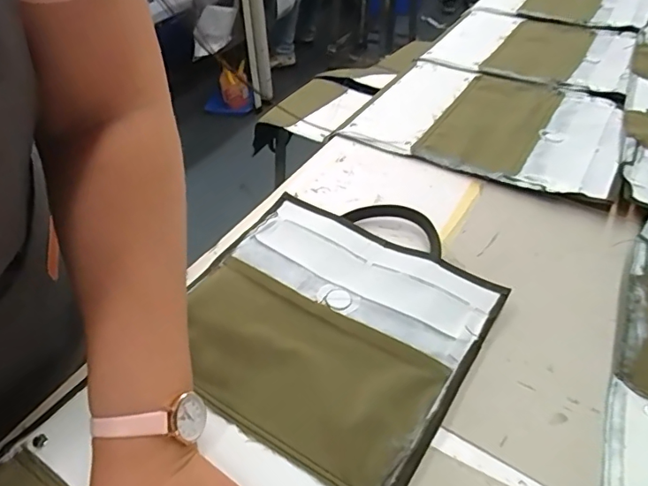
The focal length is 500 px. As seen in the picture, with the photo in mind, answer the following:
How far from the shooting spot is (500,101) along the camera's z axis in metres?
0.70

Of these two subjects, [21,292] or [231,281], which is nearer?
[21,292]

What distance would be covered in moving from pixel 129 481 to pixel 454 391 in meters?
0.23

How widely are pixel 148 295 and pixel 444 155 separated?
1.332ft

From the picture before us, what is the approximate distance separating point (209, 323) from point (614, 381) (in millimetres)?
308

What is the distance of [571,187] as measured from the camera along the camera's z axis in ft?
1.74

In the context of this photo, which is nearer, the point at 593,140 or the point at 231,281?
the point at 231,281

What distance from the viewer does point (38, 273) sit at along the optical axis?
0.34 meters

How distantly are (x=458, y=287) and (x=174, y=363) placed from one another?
24.9 cm

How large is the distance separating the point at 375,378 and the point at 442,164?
11.72 inches

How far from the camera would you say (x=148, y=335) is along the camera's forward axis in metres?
0.28

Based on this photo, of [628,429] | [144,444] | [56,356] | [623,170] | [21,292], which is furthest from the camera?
[623,170]

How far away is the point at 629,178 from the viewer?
1.783 ft

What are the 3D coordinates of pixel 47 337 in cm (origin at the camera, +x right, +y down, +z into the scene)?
(-21.1, 7.2, 37.3)

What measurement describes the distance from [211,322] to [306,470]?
14.1 cm

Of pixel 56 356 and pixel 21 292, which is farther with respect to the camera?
pixel 56 356

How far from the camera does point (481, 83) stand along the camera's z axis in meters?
0.74

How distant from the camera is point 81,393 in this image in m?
0.35

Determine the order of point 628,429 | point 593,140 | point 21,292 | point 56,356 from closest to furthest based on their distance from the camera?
1. point 21,292
2. point 628,429
3. point 56,356
4. point 593,140

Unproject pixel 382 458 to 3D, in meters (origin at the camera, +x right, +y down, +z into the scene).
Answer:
(0.037, 0.140, 0.324)

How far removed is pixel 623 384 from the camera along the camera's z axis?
37.1cm

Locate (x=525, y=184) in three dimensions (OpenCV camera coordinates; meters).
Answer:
(0.212, -0.061, 0.545)

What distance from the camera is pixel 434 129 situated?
2.082 feet
